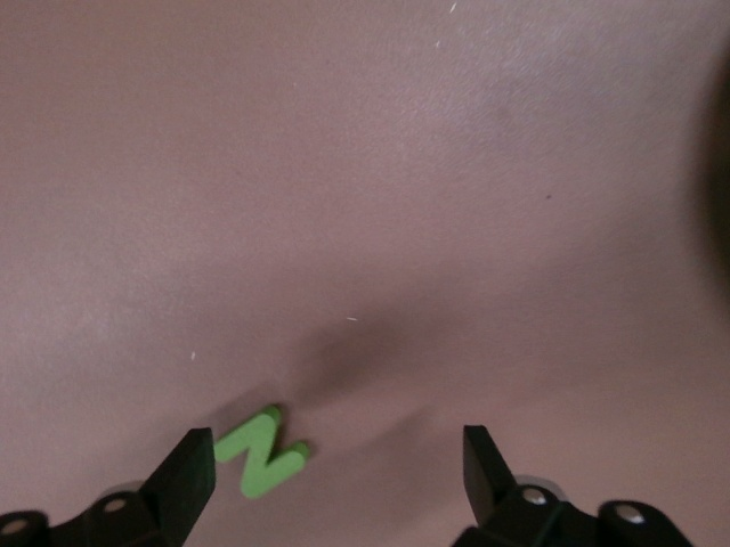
distance from camera to the spot at x=368, y=75 = 16.9 centimeters.
direct distance the spot at x=31, y=303–the spot at x=248, y=323 = 9.4 centimeters.
depth at the spot at x=365, y=511 = 19.6 centimeters.
the spot at x=31, y=303 depth (from camera) = 18.6 centimeters.
the spot at x=593, y=460 / the spot at x=314, y=39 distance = 20.9 centimeters.
the spot at x=593, y=460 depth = 19.0 centimeters.
